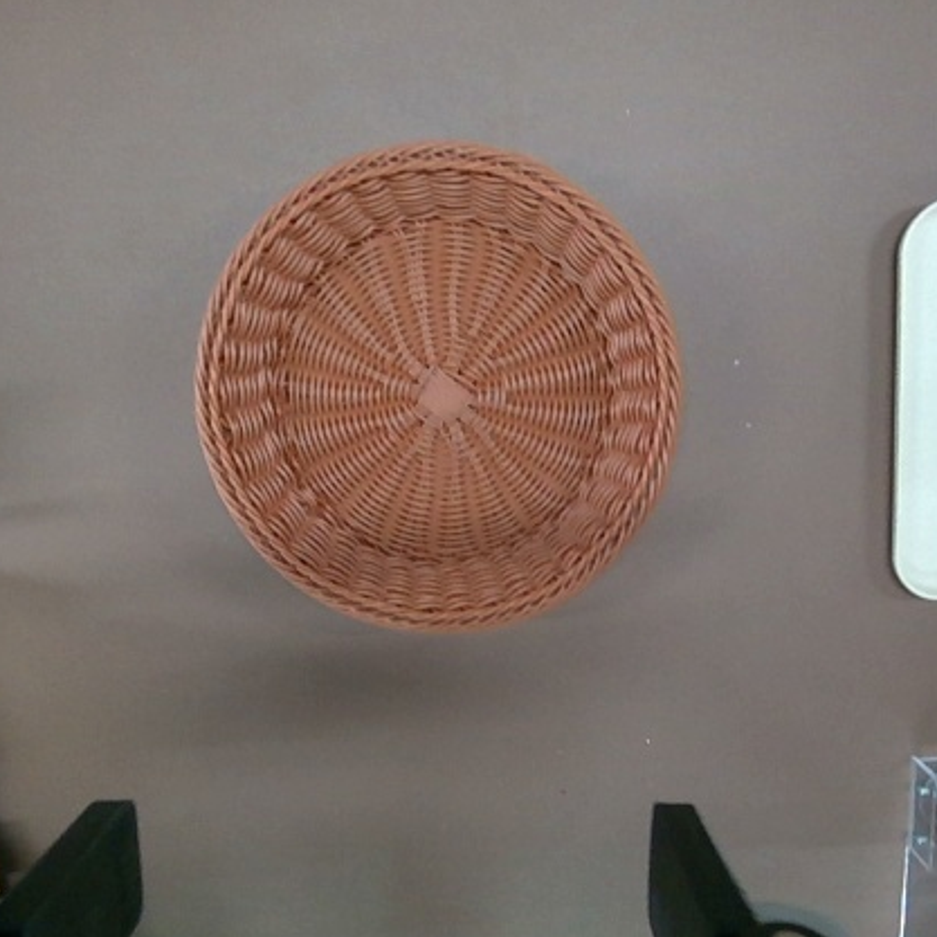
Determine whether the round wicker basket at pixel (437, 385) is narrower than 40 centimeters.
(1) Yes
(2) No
(1) Yes
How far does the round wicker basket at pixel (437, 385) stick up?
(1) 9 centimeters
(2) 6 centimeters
(2) 6 centimeters
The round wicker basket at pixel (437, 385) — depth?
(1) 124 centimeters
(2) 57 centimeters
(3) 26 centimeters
(2) 57 centimeters
